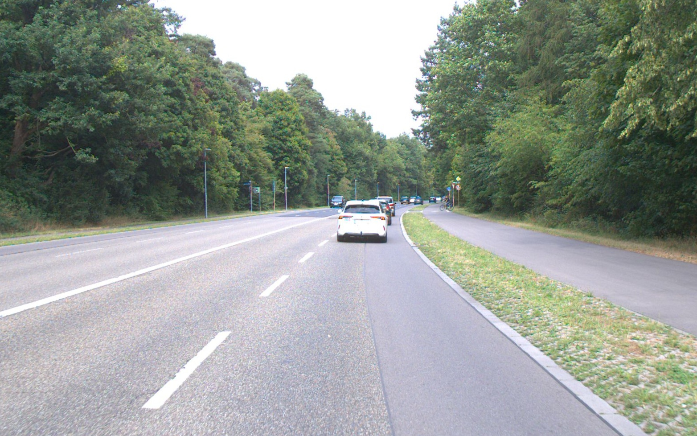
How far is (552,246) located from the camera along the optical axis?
22371 millimetres

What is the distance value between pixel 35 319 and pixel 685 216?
1860 centimetres

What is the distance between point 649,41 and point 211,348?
13.2 m

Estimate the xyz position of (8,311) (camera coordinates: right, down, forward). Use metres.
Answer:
(-4.45, 1.16, 9.48)

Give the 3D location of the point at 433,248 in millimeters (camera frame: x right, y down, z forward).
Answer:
(2589, 899, 21859)

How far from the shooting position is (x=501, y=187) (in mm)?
46083

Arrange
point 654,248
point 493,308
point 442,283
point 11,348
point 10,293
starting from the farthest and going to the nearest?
point 654,248 → point 442,283 → point 10,293 → point 493,308 → point 11,348

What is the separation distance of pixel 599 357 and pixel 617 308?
10.4 ft

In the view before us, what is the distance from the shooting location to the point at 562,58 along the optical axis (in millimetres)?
43299

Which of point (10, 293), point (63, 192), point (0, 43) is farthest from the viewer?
point (63, 192)

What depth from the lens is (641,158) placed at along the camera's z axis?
21.6 metres

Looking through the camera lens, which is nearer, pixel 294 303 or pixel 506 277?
pixel 294 303

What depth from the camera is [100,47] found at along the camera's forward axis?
35.1m

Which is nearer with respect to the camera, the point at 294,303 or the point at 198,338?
the point at 198,338

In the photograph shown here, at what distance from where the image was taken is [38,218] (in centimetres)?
3550

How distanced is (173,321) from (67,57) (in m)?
26.5

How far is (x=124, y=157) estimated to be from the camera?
38.2 m

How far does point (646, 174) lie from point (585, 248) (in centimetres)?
302

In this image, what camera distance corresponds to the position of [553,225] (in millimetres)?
34652

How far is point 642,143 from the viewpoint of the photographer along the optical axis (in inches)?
798

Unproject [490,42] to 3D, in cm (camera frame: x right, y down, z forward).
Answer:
(1000, -1178, 5017)

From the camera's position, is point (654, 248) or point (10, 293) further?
point (654, 248)

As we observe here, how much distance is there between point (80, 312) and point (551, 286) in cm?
720
